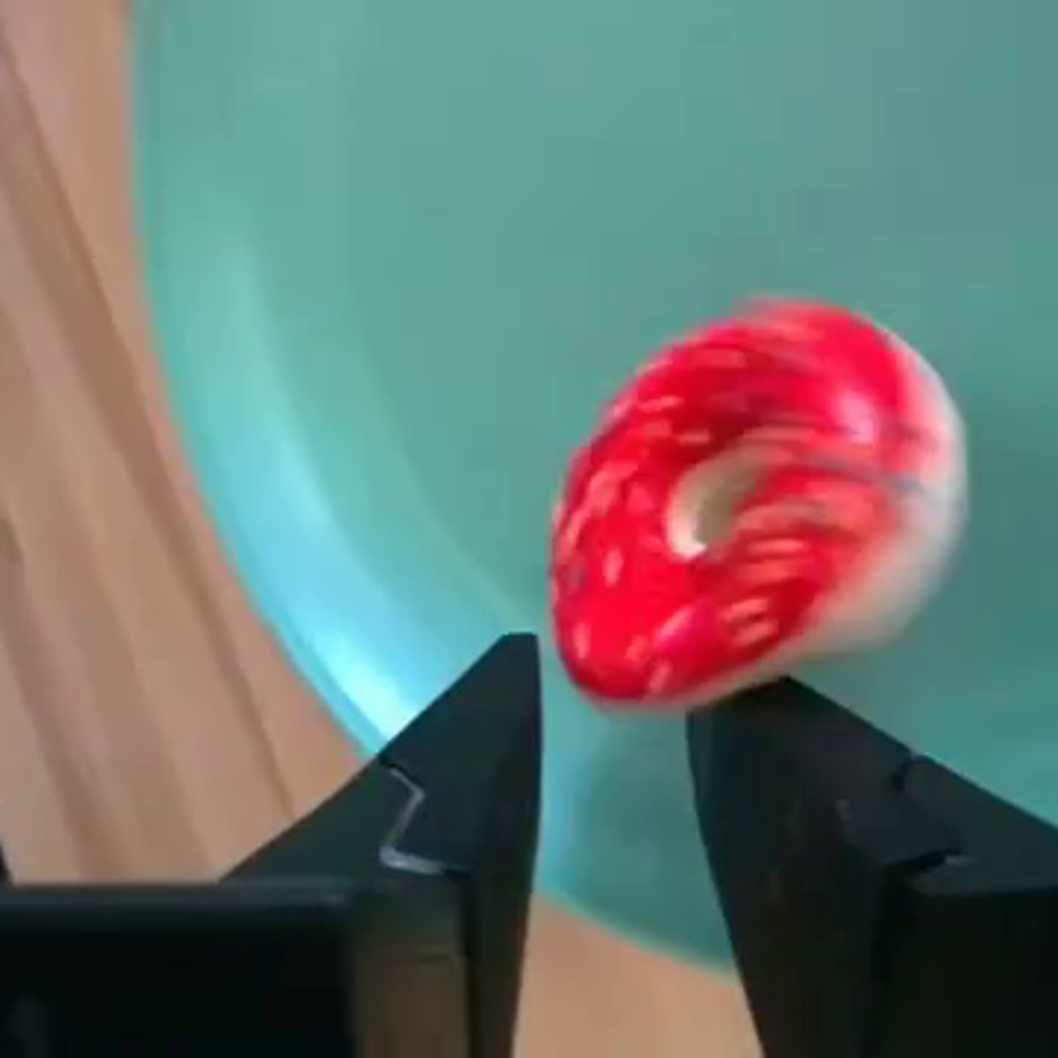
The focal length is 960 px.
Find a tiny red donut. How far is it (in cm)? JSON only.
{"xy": [756, 524], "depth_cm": 8.7}
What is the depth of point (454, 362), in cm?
15.3
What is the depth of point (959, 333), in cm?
10.7
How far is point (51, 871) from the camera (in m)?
0.309
